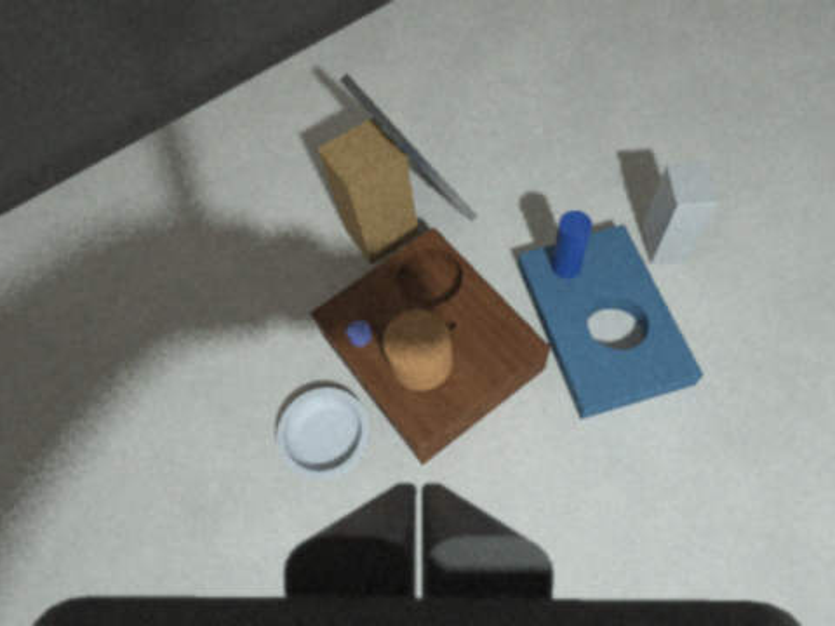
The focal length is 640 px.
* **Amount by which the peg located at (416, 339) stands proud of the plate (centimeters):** 4
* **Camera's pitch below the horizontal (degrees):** 63
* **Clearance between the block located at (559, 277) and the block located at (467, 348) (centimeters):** 1
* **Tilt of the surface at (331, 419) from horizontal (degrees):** 0
